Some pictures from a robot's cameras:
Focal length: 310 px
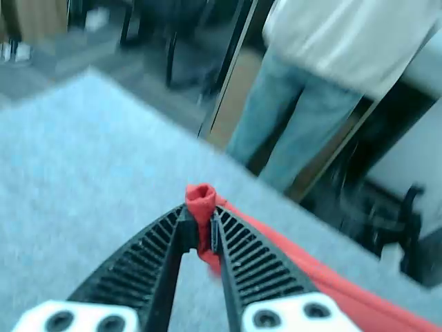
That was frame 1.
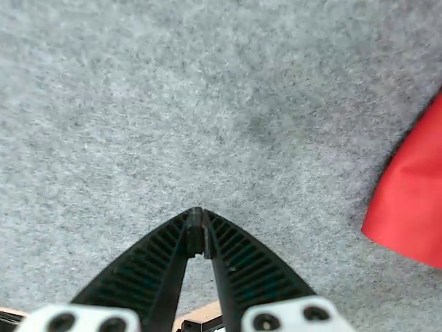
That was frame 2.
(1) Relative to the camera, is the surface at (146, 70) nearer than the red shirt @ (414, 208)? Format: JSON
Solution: {"estimate": true}
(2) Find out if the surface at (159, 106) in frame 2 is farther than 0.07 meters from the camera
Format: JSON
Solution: {"estimate": true}
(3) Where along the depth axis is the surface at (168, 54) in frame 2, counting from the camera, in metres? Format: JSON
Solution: {"estimate_m": 0.14}
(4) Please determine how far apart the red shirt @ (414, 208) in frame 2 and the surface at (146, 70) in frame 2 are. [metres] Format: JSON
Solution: {"estimate_m": 0.15}
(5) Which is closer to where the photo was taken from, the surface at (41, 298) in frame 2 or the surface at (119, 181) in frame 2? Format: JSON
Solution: {"estimate": "surface at (119, 181) in frame 2"}
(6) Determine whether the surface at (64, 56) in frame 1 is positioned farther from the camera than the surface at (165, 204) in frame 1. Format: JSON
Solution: {"estimate": true}
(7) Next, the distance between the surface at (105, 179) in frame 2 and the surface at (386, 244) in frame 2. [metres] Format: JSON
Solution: {"estimate_m": 0.16}
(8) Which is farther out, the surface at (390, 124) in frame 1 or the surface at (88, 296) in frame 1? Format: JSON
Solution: {"estimate": "surface at (390, 124) in frame 1"}
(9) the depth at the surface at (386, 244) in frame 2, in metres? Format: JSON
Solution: {"estimate_m": 0.17}
